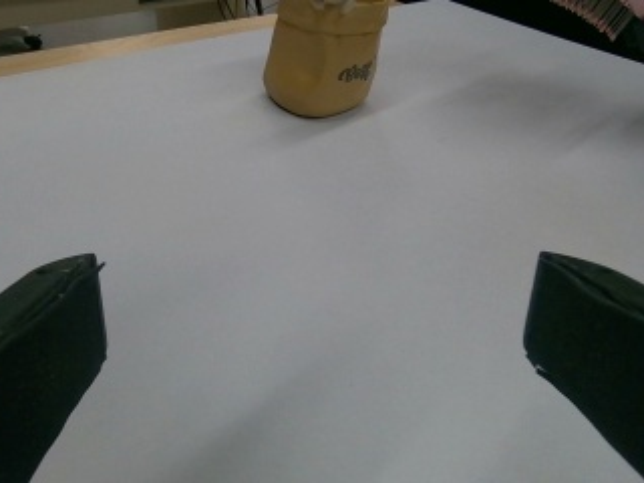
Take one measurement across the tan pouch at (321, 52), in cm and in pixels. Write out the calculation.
Actual size ≈ 7.5 cm
Edges: (273, 42), (375, 64)
Size in pixels = sqrt((375 - 273)^2 + (64 - 42)^2) = 104 px
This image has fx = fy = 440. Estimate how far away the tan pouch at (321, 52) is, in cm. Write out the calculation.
Distance = focal length * actual size / size in pixels = 440 * 7.5 / 104 = 31.7 cm
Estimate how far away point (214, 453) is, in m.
0.144
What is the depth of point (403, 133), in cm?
32.0
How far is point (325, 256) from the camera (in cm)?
21.9
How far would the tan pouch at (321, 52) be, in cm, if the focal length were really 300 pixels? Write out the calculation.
Distance = focal length * actual size / size in pixels = 300 * 7.5 / 104 = 21.6 cm
